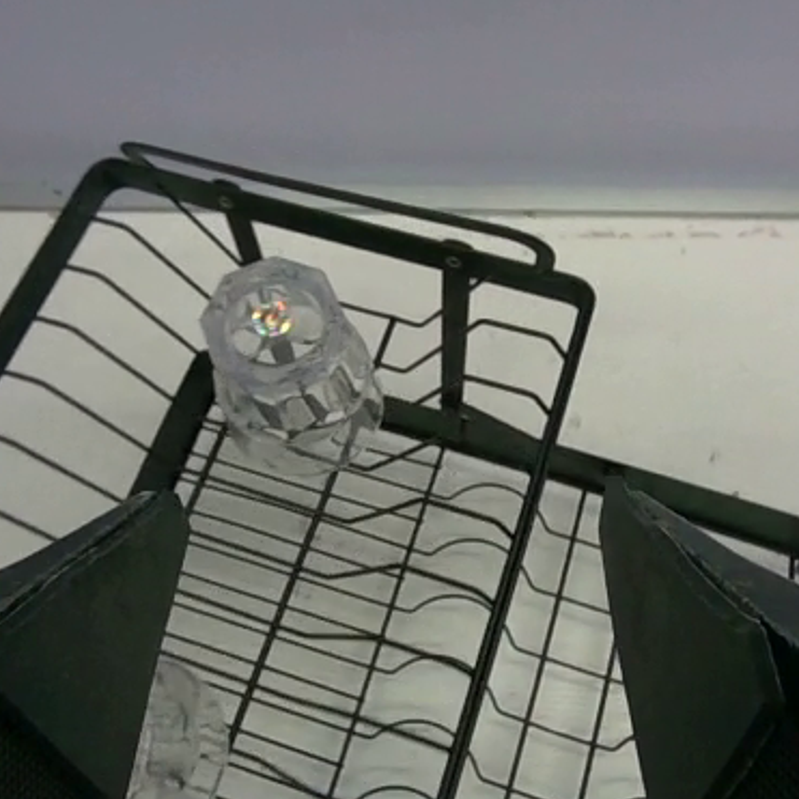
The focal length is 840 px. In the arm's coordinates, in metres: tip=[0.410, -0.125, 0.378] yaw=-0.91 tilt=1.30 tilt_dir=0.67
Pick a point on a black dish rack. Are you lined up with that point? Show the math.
Black dish rack: at (395, 621)
Where the gripper would land if lowered straight down: (423, 737)
Offset right in the picture ~ -0.016 m
Offset up in the picture ~ 0.061 m
Picture right, in the arm's axes = (cos(yaw), sin(yaw)) = (cos(-0.91), sin(-0.91)) = (0.614, -0.790)
Picture up, in the arm's axes = (-sin(yaw), cos(yaw)) = (0.790, 0.614)
Move = offset right * picture right + offset up * picture up = -0.016 * (0.614, -0.790) + 0.061 * (0.790, 0.614) = (0.038, 0.050) m
Goal = tip + move = (0.410, -0.125) + (0.038, 0.050) = (0.448, -0.075) m
Distance to move = sqrt(0.038**2 + 0.050**2) = 0.063 m
Lined up (within 0.02 m)? 0.063 >= 0.02, so no
